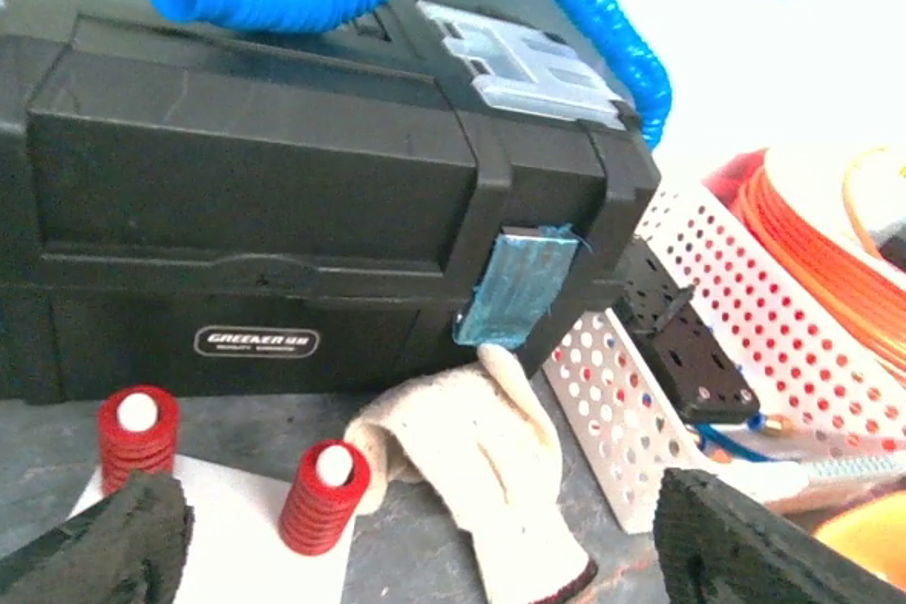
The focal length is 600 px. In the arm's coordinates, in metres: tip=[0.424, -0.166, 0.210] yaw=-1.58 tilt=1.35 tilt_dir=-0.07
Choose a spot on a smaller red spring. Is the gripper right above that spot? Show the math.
Smaller red spring: pixel (315, 517)
Spot straight below the gripper: below the image
Offset right in the image ≈ -0.011 m
Offset up in the image ≈ 0.089 m
Image right, in the arm's axes = (cos(yaw), sin(yaw)) = (cos(-1.58), sin(-1.58)) = (-0.009, -1.000)
Image up, in the arm's axes = (-sin(yaw), cos(yaw)) = (1.000, -0.009)
Move = offset right · image right + offset up · image up = -0.011 · (-0.009, -1.000) + 0.089 · (1.000, -0.009) = (0.089, 0.010) m
Target = tip + move = (0.424, -0.166) + (0.089, 0.010) = (0.513, -0.156) m
Length of the move = √(0.089² + 0.010²) = 0.090 m
Lined up (within 0.02 m)? 0.090 ≥ 0.02, so no
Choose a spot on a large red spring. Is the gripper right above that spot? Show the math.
Large red spring: pixel (141, 414)
Spot straight below the gripper: below the image
Offset right in the image ≈ -0.087 m
Offset up in the image ≈ 0.107 m
Image right, in the arm's axes = (cos(yaw), sin(yaw)) = (cos(-1.58), sin(-1.58)) = (-0.009, -1.000)
Image up, in the arm's axes = (-sin(yaw), cos(yaw)) = (1.000, -0.009)
Move = offset right · image right + offset up · image up = -0.087 · (-0.009, -1.000) + 0.107 · (1.000, -0.009) = (0.108, 0.086) m
Target = tip + move = (0.424, -0.166) + (0.108, 0.086) = (0.532, -0.080) m
Length of the move = √(0.108² + 0.086²) = 0.138 m
Lined up (within 0.02 m)? 0.138 ≥ 0.02, so no
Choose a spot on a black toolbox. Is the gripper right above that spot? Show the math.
Black toolbox: pixel (209, 210)
Spot straight below the gripper: below the image
Offset right in the image ≈ -0.077 m
Offset up in the image ≈ 0.159 m
Image right, in the arm's axes = (cos(yaw), sin(yaw)) = (cos(-1.58), sin(-1.58)) = (-0.009, -1.000)
Image up, in the arm's axes = (-sin(yaw), cos(yaw)) = (1.000, -0.009)
Move = offset right · image right + offset up · image up = -0.077 · (-0.009, -1.000) + 0.159 · (1.000, -0.009) = (0.160, 0.076) m
Target = tip + move = (0.424, -0.166) + (0.160, 0.076) = (0.584, -0.090) m
Length of the move = √(0.160² + 0.076²) = 0.177 m
Lined up (within 0.02 m)? 0.177 ≥ 0.02, so no
